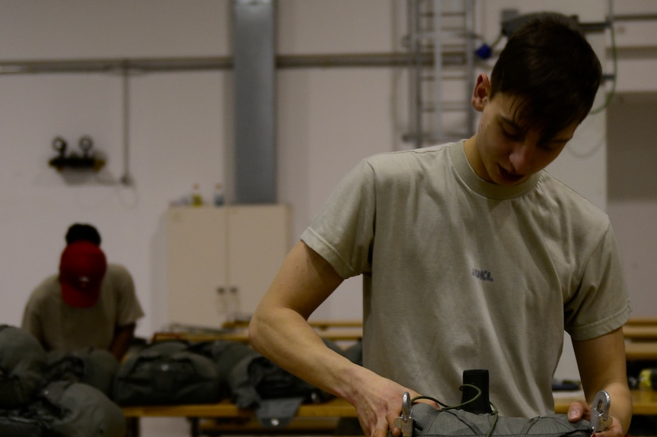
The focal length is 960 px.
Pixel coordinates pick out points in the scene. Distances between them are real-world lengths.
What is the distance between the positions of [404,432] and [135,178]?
6.94 m

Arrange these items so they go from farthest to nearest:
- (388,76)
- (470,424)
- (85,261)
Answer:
(388,76), (85,261), (470,424)

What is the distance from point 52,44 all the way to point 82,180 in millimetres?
1131

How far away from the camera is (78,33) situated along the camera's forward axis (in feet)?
26.8

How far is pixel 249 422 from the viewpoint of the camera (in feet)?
13.8

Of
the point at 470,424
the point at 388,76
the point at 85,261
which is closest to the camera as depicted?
the point at 470,424

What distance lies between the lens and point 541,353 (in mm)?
1669

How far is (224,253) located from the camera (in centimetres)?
760

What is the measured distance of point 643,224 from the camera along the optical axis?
769cm

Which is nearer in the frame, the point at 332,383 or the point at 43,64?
the point at 332,383

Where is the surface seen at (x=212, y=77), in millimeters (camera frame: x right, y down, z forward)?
(-935, -1151, 8064)

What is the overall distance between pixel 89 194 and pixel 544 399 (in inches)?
271

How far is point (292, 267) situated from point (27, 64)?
7192 millimetres

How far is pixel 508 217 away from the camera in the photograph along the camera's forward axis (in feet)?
5.39

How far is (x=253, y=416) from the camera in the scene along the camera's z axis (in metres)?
4.11

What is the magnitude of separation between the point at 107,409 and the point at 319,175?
4814 millimetres

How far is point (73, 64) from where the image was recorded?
8.20 m

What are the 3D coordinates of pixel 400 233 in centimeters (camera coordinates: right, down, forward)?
(12, 3, 164)

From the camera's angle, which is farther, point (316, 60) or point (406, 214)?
point (316, 60)

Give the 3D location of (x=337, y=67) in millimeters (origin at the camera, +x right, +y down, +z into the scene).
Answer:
(88, -1228, 7911)

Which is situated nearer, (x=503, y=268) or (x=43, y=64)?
(x=503, y=268)

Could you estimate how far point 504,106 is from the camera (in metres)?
1.49

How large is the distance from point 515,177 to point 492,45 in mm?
5810
